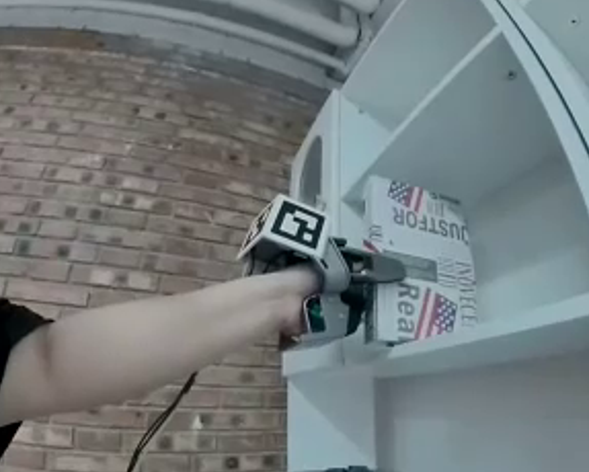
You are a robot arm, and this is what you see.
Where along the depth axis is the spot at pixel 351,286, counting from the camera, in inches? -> The spot at pixel 351,286 sits about 15.1 inches away.
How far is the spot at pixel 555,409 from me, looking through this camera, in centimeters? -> That's 32.9 centimeters.
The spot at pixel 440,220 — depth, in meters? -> The spot at pixel 440,220 sits about 0.452 meters away.
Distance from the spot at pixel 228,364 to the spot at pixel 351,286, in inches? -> ~21.6 inches
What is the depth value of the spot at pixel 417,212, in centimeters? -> I'd say 44.7 centimeters.
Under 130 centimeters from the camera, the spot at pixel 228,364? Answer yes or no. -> yes
